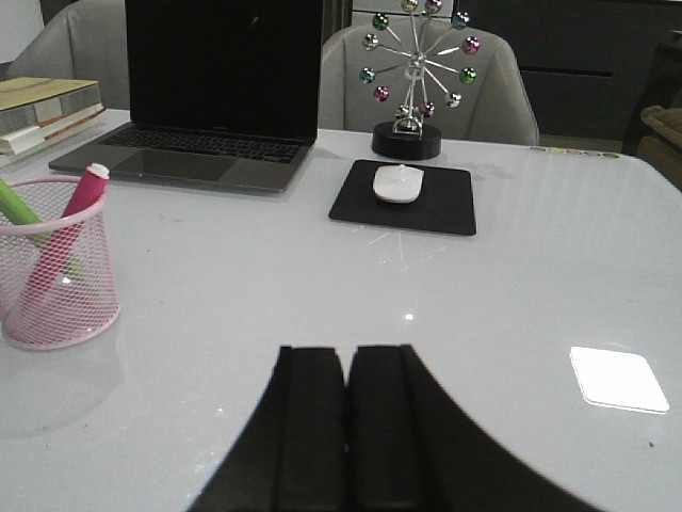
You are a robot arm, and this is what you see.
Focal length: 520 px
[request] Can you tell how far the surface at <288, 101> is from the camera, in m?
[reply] 0.796 m
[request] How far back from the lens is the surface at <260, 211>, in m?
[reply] 0.593 m
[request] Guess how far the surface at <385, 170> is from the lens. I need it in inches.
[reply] 26.1 in
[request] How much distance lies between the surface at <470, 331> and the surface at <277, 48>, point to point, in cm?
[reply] 53.9 cm
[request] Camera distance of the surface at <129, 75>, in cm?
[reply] 81.6 cm
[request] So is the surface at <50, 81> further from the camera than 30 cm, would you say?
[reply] yep
